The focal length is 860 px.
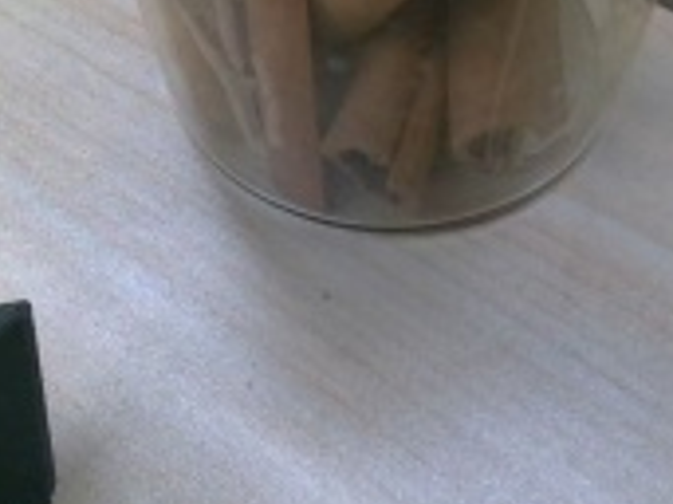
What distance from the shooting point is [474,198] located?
10.6 centimetres

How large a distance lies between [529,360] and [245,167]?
4.3 cm

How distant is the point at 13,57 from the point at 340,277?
61 millimetres

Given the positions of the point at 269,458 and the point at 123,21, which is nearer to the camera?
the point at 269,458

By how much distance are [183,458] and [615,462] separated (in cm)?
4.9

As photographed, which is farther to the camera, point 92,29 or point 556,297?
point 92,29

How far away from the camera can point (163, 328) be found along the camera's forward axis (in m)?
0.106

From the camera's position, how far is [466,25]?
0.272 feet

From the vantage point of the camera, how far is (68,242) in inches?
4.44

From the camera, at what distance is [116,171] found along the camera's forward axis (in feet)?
0.386

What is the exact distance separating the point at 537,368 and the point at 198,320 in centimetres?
4.2

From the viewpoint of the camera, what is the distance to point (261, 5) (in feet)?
0.277

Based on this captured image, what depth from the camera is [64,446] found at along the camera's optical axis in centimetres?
9.9

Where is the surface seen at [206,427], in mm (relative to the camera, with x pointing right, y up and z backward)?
(-15, -20, -100)

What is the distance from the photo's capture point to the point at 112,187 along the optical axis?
116 mm

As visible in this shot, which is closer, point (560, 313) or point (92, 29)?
point (560, 313)

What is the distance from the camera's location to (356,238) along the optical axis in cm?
11.1

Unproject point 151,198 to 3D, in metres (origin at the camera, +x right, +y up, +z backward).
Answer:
(-0.024, 0.007, -0.115)

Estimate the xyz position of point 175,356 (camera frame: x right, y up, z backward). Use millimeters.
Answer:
(-19, -13, -104)

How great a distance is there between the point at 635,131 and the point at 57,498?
0.087 metres
